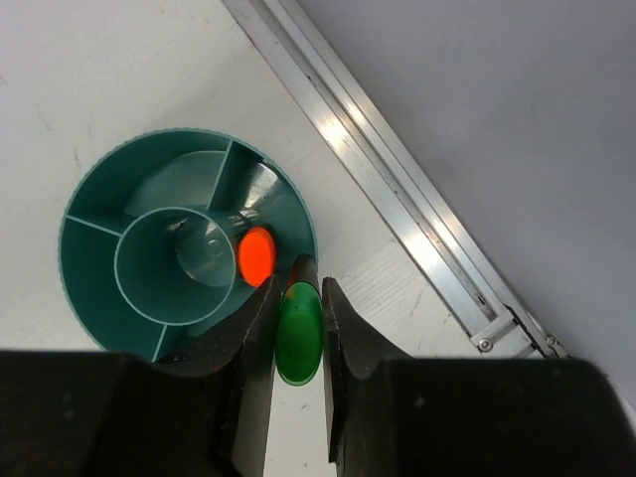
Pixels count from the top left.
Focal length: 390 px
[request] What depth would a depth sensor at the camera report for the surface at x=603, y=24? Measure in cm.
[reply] approx. 12.8 centimetres
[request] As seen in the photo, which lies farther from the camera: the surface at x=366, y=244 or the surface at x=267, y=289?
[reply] the surface at x=366, y=244
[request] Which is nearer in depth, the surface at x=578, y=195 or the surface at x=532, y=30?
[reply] the surface at x=532, y=30
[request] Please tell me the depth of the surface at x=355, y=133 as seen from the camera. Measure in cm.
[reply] approx. 33.3 centimetres
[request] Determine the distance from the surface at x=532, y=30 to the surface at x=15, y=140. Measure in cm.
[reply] approx. 35.6 centimetres
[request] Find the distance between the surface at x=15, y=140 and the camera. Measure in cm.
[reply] approx. 30.3 centimetres
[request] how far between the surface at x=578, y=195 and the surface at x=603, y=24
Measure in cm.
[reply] approx. 9.1 centimetres
